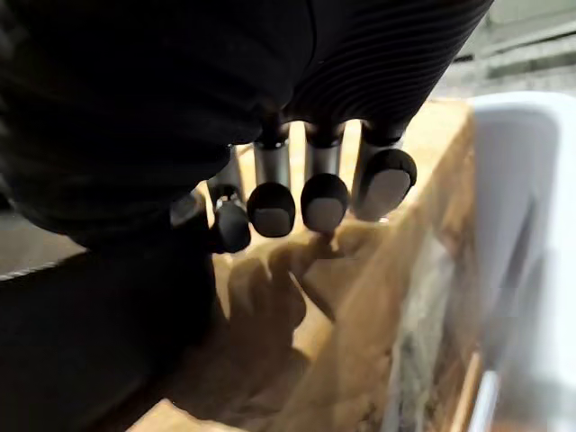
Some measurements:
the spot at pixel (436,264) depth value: 5.3 inches
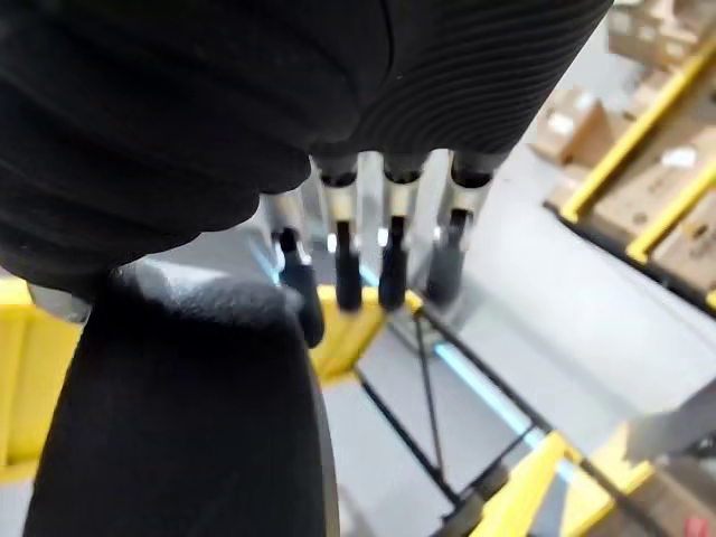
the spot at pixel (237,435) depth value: 2.8 inches
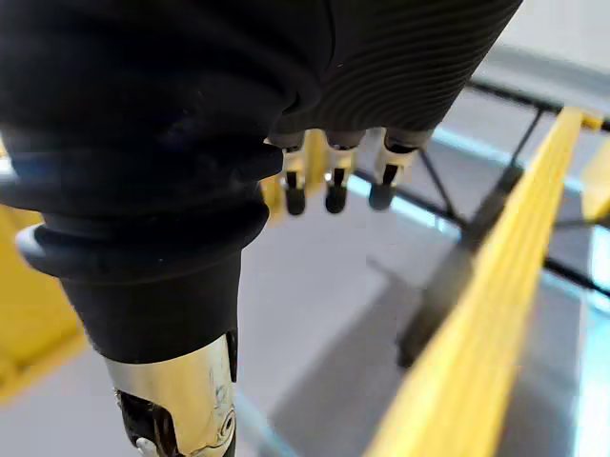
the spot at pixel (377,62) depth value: 2.8 inches
